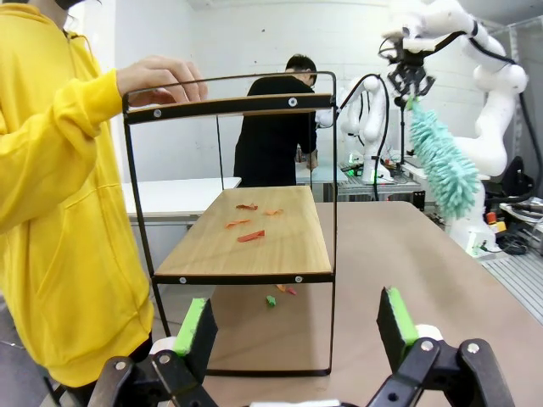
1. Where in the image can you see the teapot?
no teapot in this image
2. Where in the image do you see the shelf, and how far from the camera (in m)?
(254, 242), 0.40 m
